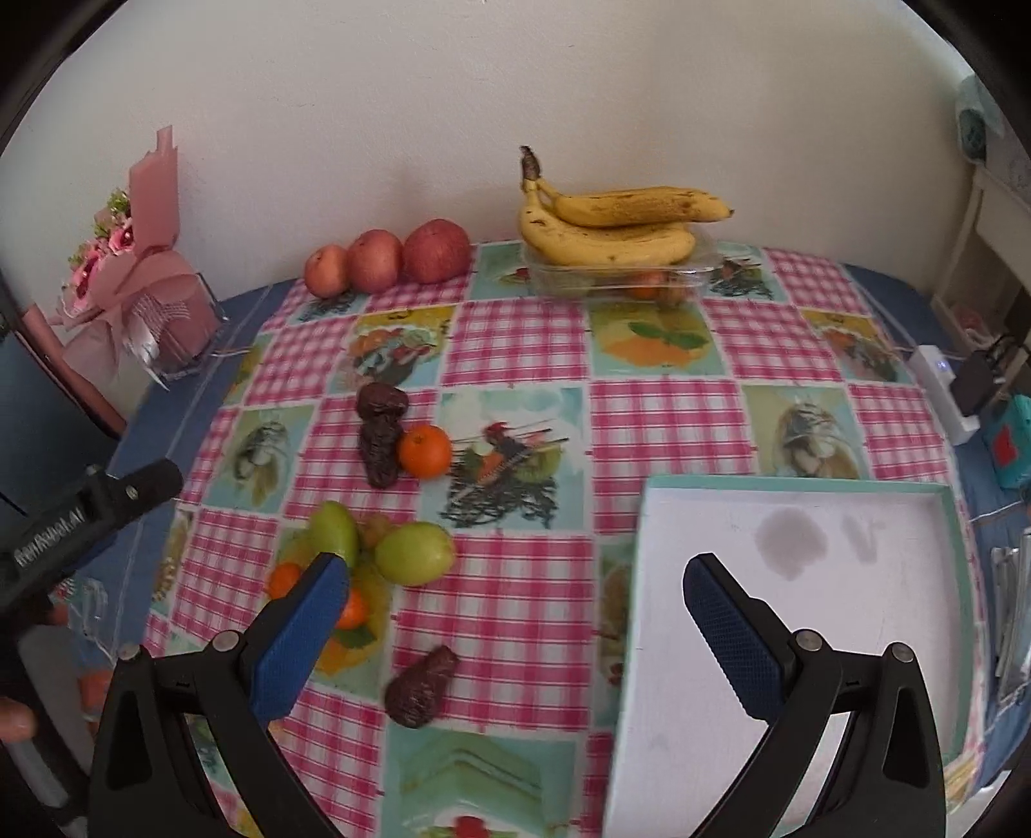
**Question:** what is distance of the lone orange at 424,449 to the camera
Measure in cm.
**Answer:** Close to 26.6cm.

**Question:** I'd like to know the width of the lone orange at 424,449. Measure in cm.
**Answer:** Something like 3.8cm.

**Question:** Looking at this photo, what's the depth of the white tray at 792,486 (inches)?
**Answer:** Estimated at 8.4in.

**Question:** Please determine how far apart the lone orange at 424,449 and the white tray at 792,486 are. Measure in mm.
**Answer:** It's about 253mm.

